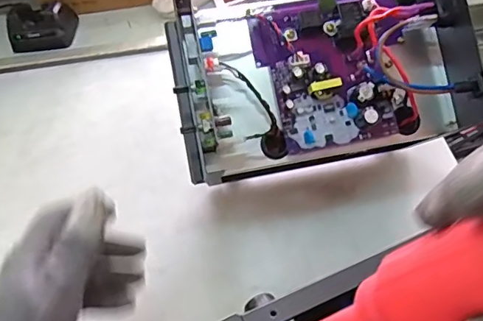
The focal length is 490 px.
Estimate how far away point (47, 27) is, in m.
0.697
